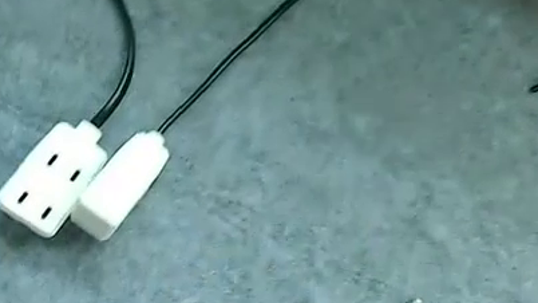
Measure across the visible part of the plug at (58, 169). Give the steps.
Physical size ≈ 5.6 cm
Endpoints: (19, 222), (93, 124)
Size in the image = √((93 − 19)² + (222 − 124)²) = 123 px
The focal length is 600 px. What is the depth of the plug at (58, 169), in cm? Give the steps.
Distance = focal length × physical size ÷ size in the image = 600 × 5.6 ÷ 123 = 27.3 cm
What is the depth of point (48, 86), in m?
0.301
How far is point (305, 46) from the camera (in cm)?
33.6
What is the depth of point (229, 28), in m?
0.327
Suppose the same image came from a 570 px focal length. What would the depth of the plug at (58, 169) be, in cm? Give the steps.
Distance = focal length × physical size ÷ size in the image = 570 × 5.6 ÷ 123 = 26.0 cm
